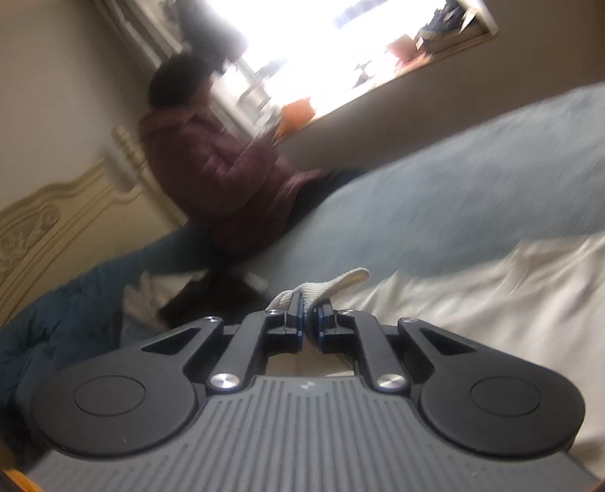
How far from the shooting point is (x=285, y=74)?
6.574 feet

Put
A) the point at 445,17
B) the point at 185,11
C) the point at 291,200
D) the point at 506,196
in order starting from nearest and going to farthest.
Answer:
1. the point at 506,196
2. the point at 291,200
3. the point at 445,17
4. the point at 185,11

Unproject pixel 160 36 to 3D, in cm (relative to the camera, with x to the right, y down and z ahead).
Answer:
(-89.9, -121.1, 121.7)

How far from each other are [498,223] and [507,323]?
6.73 inches

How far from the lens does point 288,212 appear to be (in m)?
0.833

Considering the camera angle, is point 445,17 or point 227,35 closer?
point 445,17

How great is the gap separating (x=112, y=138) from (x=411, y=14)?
201.4 centimetres

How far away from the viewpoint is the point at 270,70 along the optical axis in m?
2.007

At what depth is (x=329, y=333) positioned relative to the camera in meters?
0.093

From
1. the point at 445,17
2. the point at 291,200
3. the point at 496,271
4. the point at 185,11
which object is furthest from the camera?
the point at 185,11

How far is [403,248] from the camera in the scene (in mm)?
440

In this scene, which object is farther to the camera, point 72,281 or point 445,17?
point 445,17

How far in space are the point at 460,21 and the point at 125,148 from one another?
1.855 m

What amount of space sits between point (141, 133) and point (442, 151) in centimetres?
80.1

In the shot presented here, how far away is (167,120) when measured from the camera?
663 millimetres

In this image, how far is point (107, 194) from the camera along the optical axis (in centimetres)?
113.9

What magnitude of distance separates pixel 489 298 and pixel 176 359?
0.312 m

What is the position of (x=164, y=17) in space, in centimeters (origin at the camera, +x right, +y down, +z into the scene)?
(-99.3, -150.0, 131.2)

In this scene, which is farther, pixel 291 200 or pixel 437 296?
pixel 291 200

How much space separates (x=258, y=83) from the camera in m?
2.013

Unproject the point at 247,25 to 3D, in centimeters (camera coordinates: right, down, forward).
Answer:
(-47.8, -162.5, 169.9)

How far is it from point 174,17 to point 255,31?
0.670m

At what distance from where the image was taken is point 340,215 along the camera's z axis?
0.692 m
